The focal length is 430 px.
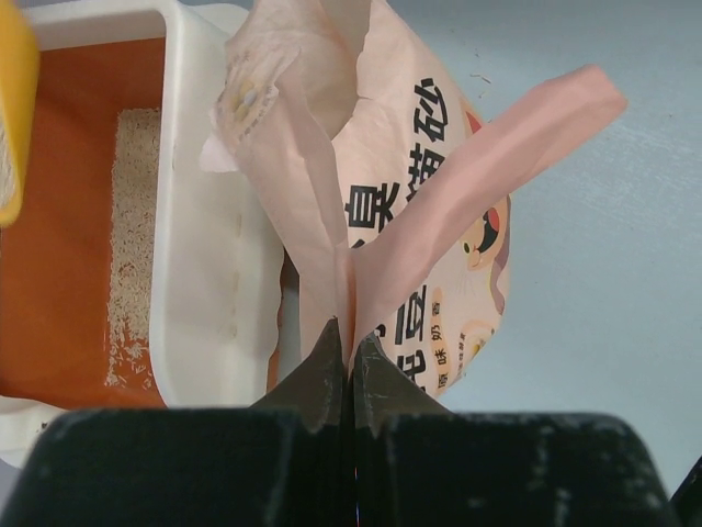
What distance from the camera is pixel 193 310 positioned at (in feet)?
0.885

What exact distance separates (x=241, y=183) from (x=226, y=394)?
0.482 ft

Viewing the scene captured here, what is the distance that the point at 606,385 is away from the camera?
1.069 ft

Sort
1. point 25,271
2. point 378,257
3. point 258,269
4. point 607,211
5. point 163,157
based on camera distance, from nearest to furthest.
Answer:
1. point 378,257
2. point 163,157
3. point 258,269
4. point 607,211
5. point 25,271

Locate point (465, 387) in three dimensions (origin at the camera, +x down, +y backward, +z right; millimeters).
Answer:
(101, -360, 93)

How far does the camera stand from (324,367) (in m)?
0.097

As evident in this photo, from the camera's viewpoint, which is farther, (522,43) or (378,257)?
(522,43)

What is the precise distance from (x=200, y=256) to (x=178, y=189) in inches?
1.72

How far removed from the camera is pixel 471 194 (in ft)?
0.314

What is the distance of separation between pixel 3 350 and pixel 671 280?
560mm

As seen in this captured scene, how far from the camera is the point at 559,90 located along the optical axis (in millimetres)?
94

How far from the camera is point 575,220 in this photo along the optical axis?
0.331 m

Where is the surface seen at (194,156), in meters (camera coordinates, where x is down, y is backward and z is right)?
(-0.067, -0.259, -0.097)

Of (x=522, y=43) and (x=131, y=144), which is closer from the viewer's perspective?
(x=522, y=43)

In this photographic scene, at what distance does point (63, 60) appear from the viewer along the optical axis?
1.193ft

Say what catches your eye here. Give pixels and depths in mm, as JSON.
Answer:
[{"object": "litter box", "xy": [210, 253], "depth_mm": 277}]

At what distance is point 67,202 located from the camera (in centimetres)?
42.5

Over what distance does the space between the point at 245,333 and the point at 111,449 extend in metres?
0.275
